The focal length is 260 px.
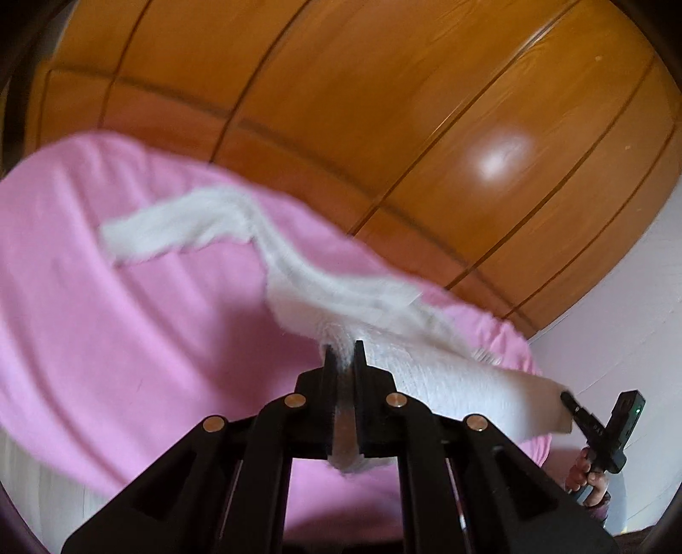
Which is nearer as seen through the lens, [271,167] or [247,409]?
[247,409]

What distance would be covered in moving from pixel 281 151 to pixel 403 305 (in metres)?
0.45

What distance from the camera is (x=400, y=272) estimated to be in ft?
2.59

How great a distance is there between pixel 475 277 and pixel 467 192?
0.34 m

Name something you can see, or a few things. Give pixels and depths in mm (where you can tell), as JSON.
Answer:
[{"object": "white knitted garment", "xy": [384, 341]}, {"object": "pale wall", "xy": [631, 320]}, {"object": "pink bed sheet", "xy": [128, 341], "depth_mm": 226}]

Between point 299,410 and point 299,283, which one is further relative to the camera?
point 299,283

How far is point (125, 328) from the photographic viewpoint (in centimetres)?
23.1

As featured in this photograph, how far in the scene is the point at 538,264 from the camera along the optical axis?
780 millimetres

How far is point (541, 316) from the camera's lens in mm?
1017

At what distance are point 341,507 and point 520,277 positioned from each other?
3.091ft

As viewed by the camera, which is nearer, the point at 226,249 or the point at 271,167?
the point at 226,249

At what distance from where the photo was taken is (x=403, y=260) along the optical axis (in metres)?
0.78

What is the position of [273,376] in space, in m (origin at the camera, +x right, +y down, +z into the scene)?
(-0.090, 0.122, 0.327)

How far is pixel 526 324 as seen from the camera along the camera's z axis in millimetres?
1051

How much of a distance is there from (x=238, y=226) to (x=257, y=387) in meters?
0.28

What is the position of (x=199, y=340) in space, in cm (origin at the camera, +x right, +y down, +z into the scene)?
(-18.0, 7.0, 29.4)

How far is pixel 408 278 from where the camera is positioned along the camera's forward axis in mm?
768

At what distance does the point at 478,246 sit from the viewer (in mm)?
737
